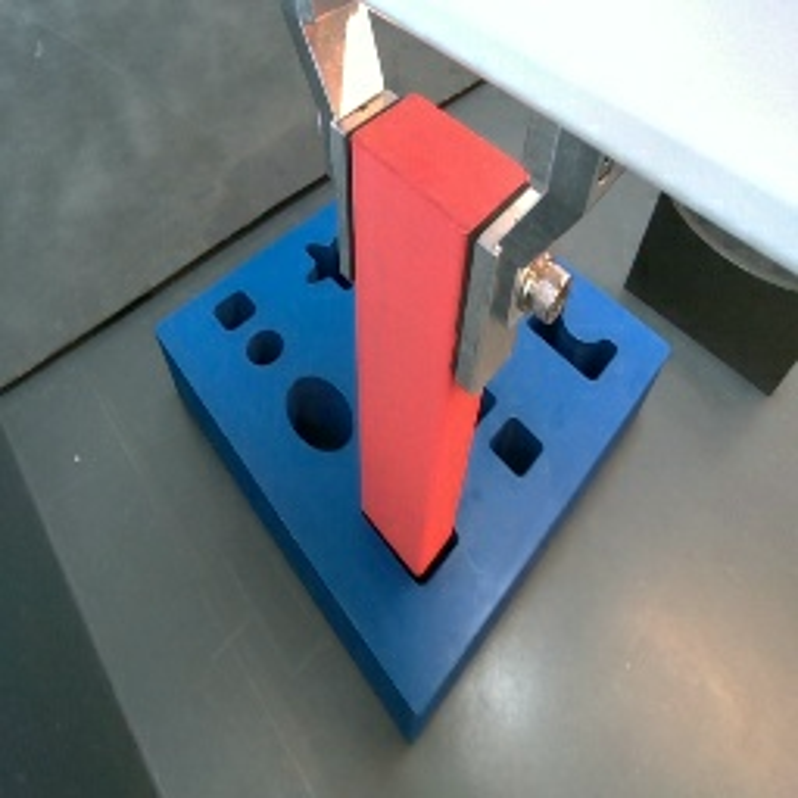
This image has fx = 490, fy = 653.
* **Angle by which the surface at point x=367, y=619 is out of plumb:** 87°
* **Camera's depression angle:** 51°
